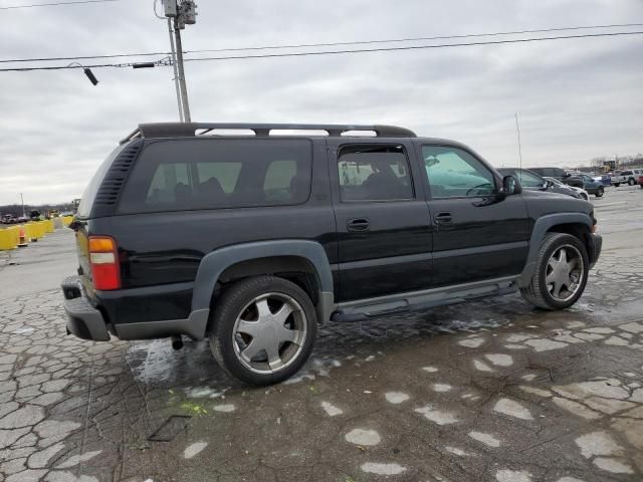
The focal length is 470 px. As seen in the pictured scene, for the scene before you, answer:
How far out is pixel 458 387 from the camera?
3227mm

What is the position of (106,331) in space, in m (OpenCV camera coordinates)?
(-1.42, 0.60, 3.10)

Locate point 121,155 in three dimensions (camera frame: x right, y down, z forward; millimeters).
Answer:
(-1343, -576, 3145)

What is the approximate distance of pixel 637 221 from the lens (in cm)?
1318

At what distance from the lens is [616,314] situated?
15.3 ft

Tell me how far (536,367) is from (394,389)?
1118 millimetres

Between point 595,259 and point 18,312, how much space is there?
7.20 meters

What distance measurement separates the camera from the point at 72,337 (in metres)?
4.94

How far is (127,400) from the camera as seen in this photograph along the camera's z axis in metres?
3.34

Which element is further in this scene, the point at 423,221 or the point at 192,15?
the point at 192,15

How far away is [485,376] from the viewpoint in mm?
3391

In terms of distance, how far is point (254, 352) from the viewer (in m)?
3.37

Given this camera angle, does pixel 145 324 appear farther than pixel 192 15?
No

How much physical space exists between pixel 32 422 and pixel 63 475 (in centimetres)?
85

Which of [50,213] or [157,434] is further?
[50,213]

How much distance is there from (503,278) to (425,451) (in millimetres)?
2465

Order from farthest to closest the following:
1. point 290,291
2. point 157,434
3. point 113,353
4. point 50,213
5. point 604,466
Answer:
point 50,213
point 113,353
point 290,291
point 157,434
point 604,466

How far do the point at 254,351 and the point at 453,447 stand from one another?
1.50 meters

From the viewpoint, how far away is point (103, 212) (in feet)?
9.89

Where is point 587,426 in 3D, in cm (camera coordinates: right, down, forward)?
(149, 104, 264)

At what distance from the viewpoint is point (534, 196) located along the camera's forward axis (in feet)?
15.5

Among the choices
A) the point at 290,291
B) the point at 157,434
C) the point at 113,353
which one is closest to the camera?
the point at 157,434

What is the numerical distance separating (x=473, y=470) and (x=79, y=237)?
313cm
